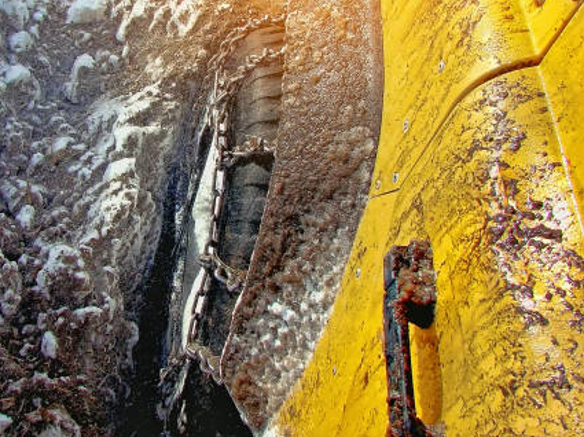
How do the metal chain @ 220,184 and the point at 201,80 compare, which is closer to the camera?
the metal chain @ 220,184

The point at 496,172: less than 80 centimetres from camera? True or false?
false

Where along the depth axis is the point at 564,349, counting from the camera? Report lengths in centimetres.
102.1 centimetres

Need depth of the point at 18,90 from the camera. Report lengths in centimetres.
214.3 centimetres

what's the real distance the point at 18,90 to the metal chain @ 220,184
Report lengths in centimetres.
62.4 centimetres

